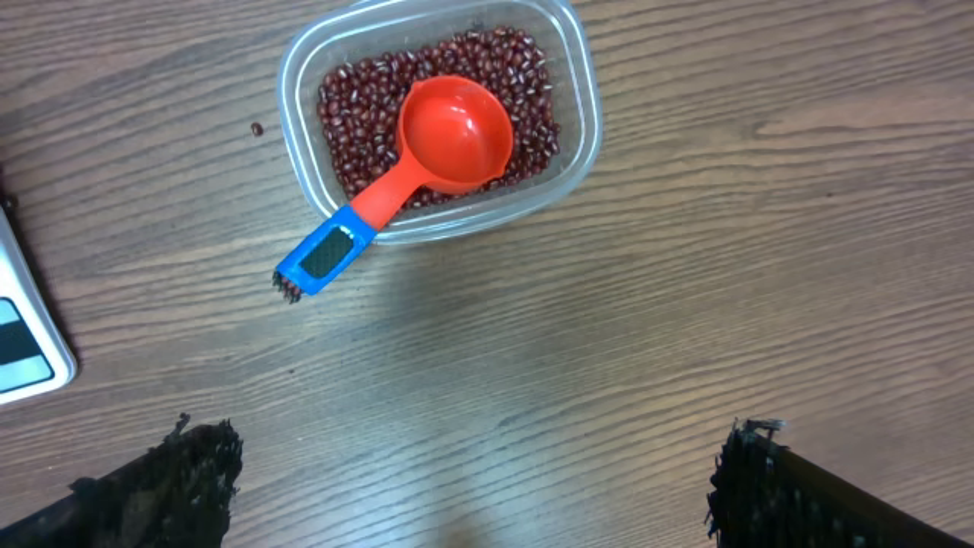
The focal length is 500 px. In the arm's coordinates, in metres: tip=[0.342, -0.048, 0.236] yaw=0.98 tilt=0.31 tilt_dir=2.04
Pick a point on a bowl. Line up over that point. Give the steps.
Bowl: at (376, 28)
Going straight down, the gripper lands at: (429, 266)
Error right in the image ≈ -0.027 m
Error up in the image ≈ 0.130 m
Image right, in the arm's axes = (cos(yaw), sin(yaw)) = (cos(0.98), sin(0.98)) = (0.557, 0.830)
Image up, in the arm's axes = (-sin(yaw), cos(yaw)) = (-0.830, 0.557)
Move = error right × image right + error up × image up = -0.027 × (0.557, 0.830) + 0.130 × (-0.830, 0.557) = (-0.123, 0.050) m
Target = tip + move = (0.342, -0.048) + (-0.123, 0.050) = (0.219, 0.002) m
Length of the move = √((-0.123)² + 0.050²) = 0.133 m
Lined up to begin with (within 0.02 m)? 0.133 ≥ 0.02, so no
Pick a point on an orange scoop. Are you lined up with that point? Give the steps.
Orange scoop: at (454, 134)
Going straight down, the gripper lands at: (429, 266)
Error right in the image ≈ 0.012 m
Error up in the image ≈ 0.080 m
Image right, in the arm's axes = (cos(yaw), sin(yaw)) = (cos(0.98), sin(0.98)) = (0.557, 0.830)
Image up, in the arm's axes = (-sin(yaw), cos(yaw)) = (-0.830, 0.557)
Move = error right × image right + error up × image up = 0.012 × (0.557, 0.830) + 0.080 × (-0.830, 0.557) = (-0.060, 0.055) m
Target = tip + move = (0.342, -0.048) + (-0.060, 0.055) = (0.282, 0.007) m
Length of the move = √((-0.060)² + 0.055²) = 0.081 m
Lined up (within 0.02 m)? 0.081 ≥ 0.02, so no
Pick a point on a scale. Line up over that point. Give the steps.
Scale: at (35, 352)
Going straight down, the gripper lands at: (429, 266)
Error right in the image ≈ -0.237 m
Error up in the image ≈ -0.046 m
Image right, in the arm's axes = (cos(yaw), sin(yaw)) = (cos(0.98), sin(0.98)) = (0.557, 0.830)
Image up, in the arm's axes = (-sin(yaw), cos(yaw)) = (-0.830, 0.557)
Move = error right × image right + error up × image up = -0.237 × (0.557, 0.830) + (-0.046) × (-0.830, 0.557) = (-0.094, -0.222) m
Target = tip + move = (0.342, -0.048) + (-0.094, -0.222) = (0.248, -0.270) m
Length of the move = √((-0.094)² + (-0.222)²) = 0.241 m
Lined up to begin with (within 0.02 m)? 0.241 ≥ 0.02, so no
